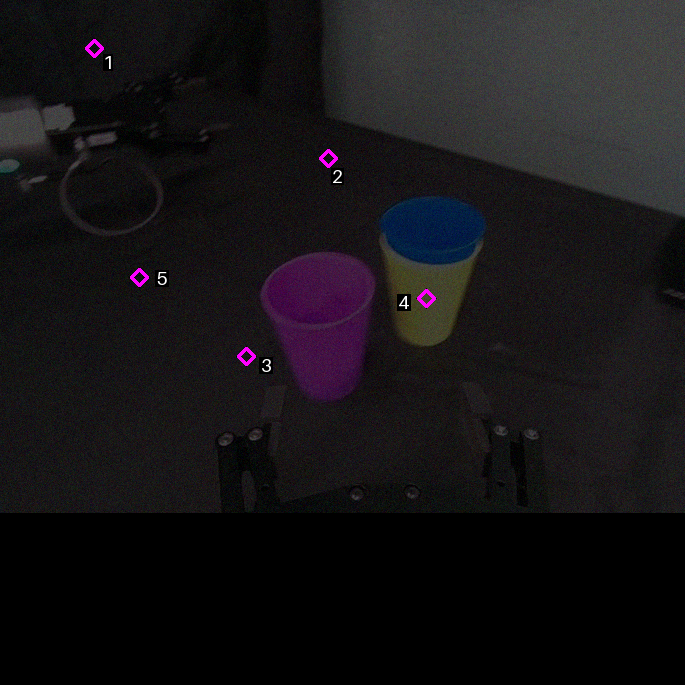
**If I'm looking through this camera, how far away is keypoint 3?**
31.1 centimetres

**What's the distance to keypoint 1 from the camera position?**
71.4 centimetres

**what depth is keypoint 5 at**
39.0 centimetres

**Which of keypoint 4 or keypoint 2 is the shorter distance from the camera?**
Keypoint 4

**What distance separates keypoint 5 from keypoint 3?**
15.3 centimetres

